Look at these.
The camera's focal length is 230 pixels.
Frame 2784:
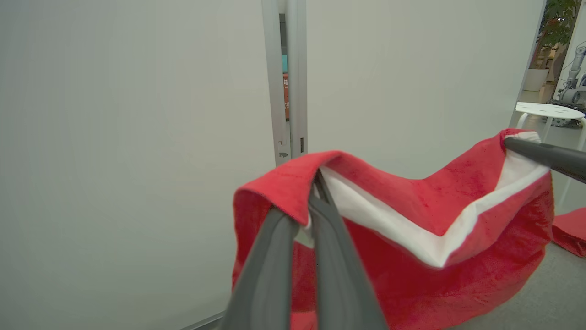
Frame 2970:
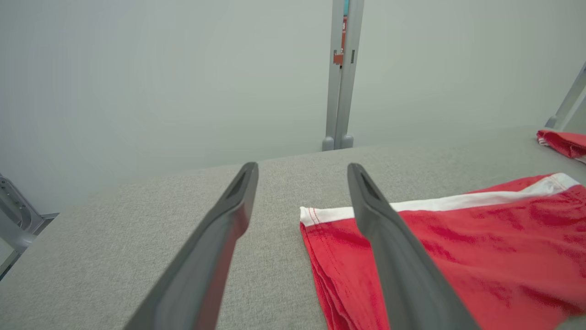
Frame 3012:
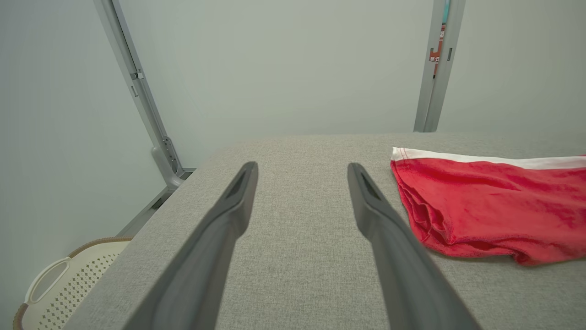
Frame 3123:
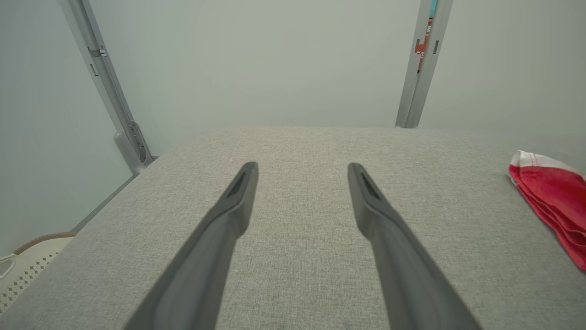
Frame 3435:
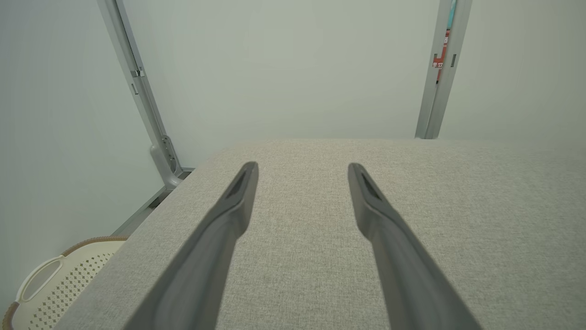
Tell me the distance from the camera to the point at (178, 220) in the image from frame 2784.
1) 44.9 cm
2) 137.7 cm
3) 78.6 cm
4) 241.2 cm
1) 44.9 cm
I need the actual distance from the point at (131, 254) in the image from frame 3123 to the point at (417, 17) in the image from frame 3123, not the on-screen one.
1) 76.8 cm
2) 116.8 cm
1) 76.8 cm
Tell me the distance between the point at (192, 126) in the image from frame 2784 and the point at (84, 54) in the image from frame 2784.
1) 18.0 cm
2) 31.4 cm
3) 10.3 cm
1) 18.0 cm
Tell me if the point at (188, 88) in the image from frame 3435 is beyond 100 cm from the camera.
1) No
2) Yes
1) No
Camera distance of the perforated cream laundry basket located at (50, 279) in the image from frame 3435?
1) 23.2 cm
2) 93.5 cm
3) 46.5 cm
3) 46.5 cm
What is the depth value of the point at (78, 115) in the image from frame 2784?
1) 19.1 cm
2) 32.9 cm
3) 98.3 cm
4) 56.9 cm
2) 32.9 cm
